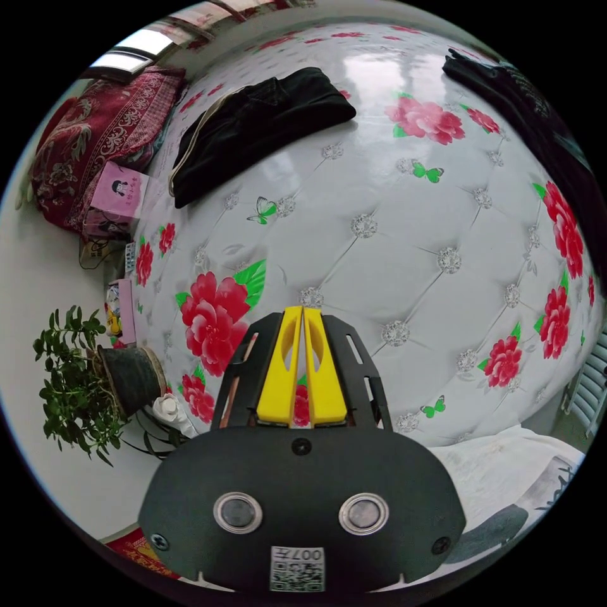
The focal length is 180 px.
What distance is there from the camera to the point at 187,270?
0.902 feet

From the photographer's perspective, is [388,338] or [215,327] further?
[215,327]

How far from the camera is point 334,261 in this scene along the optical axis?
194mm

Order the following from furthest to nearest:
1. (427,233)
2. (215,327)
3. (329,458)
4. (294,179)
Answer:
(215,327)
(294,179)
(427,233)
(329,458)

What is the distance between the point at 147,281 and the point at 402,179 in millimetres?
549

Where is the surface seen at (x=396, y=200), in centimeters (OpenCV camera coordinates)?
(10.3, -12.2, 16.5)

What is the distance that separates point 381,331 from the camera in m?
0.184

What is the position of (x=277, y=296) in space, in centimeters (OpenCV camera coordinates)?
(-3.5, -1.5, 22.0)

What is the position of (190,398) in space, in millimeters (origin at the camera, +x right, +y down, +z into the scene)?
(-255, 197, 315)

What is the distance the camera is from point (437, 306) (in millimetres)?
162

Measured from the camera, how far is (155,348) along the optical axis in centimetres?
34.8

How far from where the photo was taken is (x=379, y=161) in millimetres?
163

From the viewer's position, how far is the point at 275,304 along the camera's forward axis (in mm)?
222

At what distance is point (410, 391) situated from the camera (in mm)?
176

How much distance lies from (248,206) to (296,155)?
0.101m

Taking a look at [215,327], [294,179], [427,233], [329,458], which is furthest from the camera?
[215,327]

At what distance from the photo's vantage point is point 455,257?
149mm

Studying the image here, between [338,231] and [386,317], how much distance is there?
0.111m

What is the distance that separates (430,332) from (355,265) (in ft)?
0.374

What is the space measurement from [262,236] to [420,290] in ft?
0.665

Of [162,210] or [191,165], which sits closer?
[191,165]

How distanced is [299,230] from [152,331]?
0.426 m

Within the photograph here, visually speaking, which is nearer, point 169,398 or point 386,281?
point 386,281
